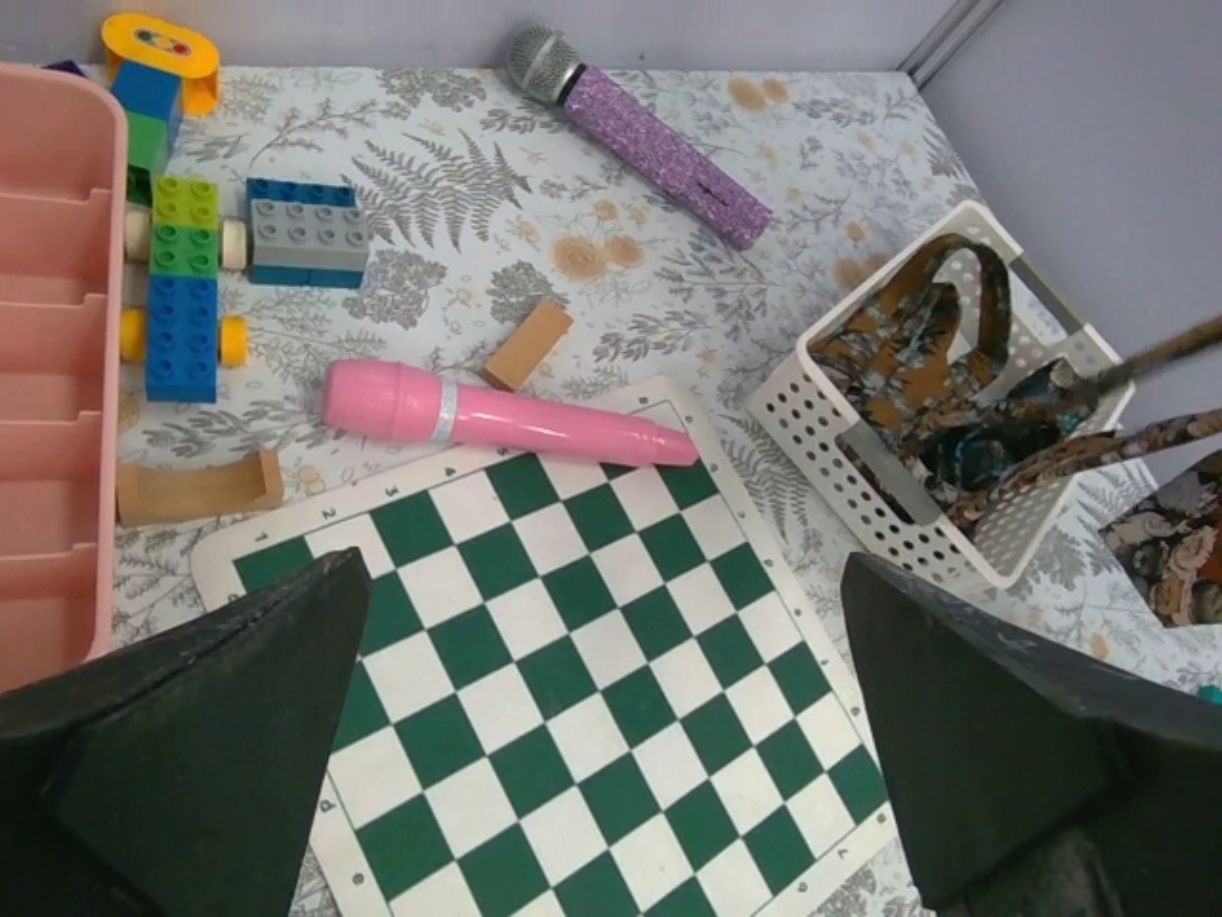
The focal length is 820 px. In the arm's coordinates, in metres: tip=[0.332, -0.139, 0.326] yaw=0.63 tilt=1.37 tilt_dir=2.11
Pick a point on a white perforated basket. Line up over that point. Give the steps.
White perforated basket: pixel (799, 405)
Where the gripper would land: (356, 773)
Gap right in the picture ≈ 0.251 m
Gap up in the picture ≈ 0.241 m
Picture right, in the arm's axes = (cos(yaw), sin(yaw)) = (cos(0.63), sin(0.63)) = (0.808, 0.589)
Picture up, in the arm's axes = (-sin(yaw), cos(yaw)) = (-0.589, 0.808)
Move = gap right * picture right + gap up * picture up = 0.251 * (0.808, 0.589) + 0.241 * (-0.589, 0.808) = (0.061, 0.343) m
Goal = tip + move = (0.332, -0.139) + (0.061, 0.343) = (0.393, 0.204) m
Length of the move = sqrt(0.061^2 + 0.343^2) = 0.348 m
Lined up to begin with (within 0.02 m)? 0.348 >= 0.02, so no
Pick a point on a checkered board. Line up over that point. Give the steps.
Checkered board: pixel (602, 759)
Where the gripper would land: (356, 773)
Gap right in the picture ≈ 0.131 m
Gap up in the picture ≈ 0.013 m
Picture right, in the arm's axes = (cos(yaw), sin(yaw)) = (cos(0.63), sin(0.63)) = (0.808, 0.589)
Picture up, in the arm's axes = (-sin(yaw), cos(yaw)) = (-0.589, 0.808)
Move = gap right * picture right + gap up * picture up = 0.131 * (0.808, 0.589) + 0.013 * (-0.589, 0.808) = (0.098, 0.088) m
Goal = tip + move = (0.332, -0.139) + (0.098, 0.088) = (0.430, -0.051) m
Length of the move = sqrt(0.098^2 + 0.088^2) = 0.132 m
Lined up to begin with (within 0.02 m)? 0.132 >= 0.02, so no
